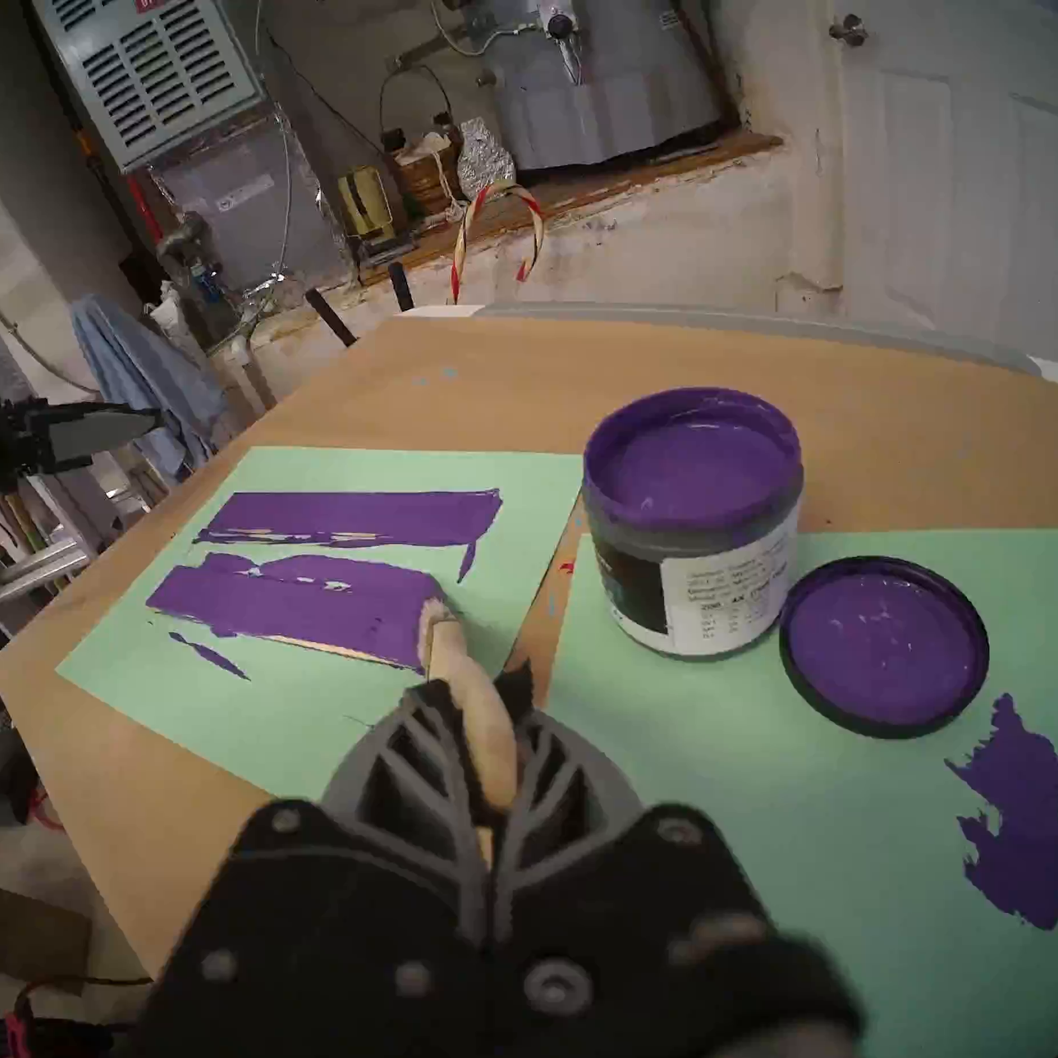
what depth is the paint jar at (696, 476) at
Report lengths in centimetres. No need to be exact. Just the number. 19
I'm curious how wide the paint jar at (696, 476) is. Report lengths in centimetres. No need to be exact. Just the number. 6
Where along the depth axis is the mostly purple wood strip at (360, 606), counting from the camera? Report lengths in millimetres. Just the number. 282
